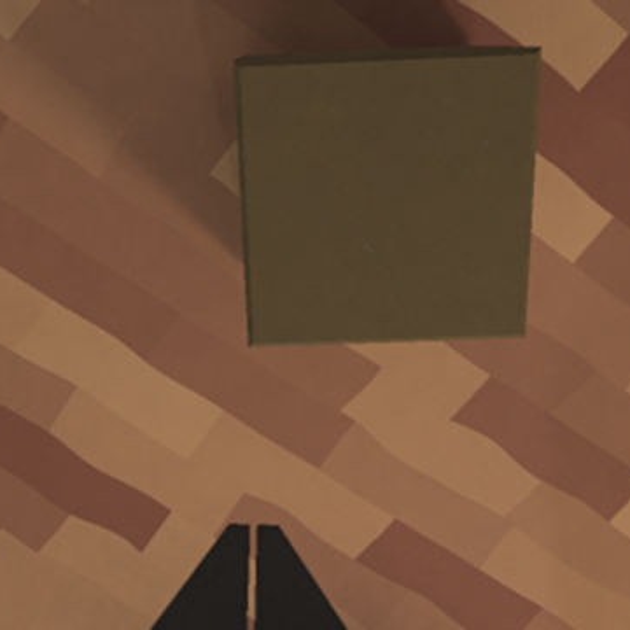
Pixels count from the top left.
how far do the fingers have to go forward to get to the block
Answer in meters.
0.052
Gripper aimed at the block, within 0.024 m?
no
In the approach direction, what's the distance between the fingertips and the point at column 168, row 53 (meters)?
0.110
